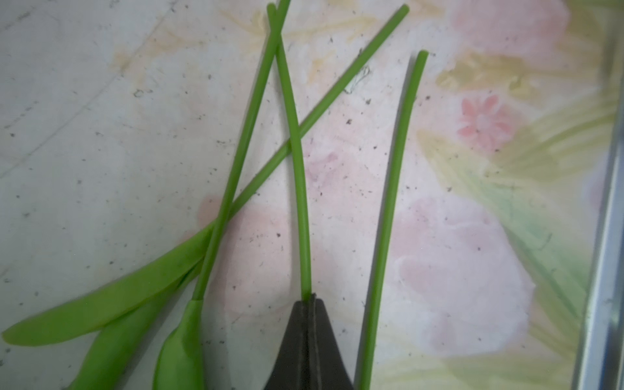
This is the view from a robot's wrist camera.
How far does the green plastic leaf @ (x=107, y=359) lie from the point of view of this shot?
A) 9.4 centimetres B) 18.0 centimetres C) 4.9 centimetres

A) 9.4 centimetres

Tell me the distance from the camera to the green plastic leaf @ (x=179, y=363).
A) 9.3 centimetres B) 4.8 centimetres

A) 9.3 centimetres

